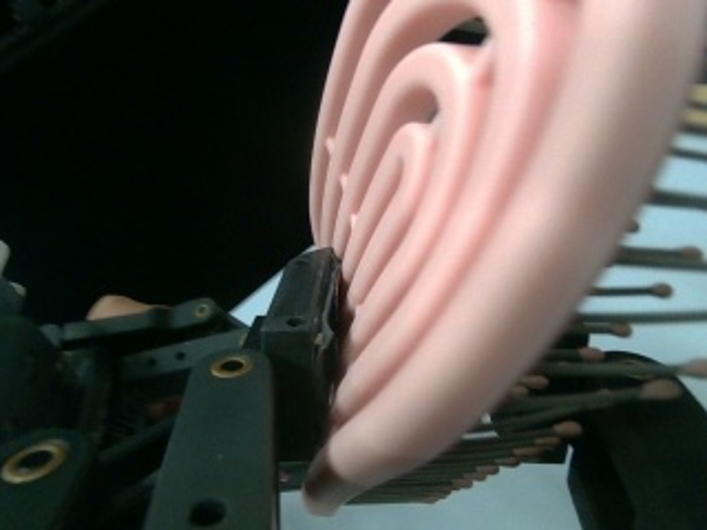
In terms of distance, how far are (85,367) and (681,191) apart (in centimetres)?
37.5

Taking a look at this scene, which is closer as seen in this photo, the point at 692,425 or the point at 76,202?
the point at 692,425

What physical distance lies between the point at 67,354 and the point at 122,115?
970mm

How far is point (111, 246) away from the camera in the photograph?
1.073 m

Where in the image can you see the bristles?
(661, 292)

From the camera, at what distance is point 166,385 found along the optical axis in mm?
162

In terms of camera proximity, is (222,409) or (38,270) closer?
(222,409)

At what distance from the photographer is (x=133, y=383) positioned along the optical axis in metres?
0.159

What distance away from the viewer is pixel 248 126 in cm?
112.1

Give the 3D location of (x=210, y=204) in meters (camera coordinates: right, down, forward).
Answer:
(-0.339, -0.145, 1.144)

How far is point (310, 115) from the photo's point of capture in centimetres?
118.3

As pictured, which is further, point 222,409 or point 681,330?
point 681,330

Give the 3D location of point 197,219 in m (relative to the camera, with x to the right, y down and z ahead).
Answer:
(-0.370, -0.108, 1.142)

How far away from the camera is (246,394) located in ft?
0.218

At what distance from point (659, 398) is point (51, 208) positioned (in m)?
1.144

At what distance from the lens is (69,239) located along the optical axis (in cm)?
102.7

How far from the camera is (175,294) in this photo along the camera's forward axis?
1172 mm

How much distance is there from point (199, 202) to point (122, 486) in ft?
3.710
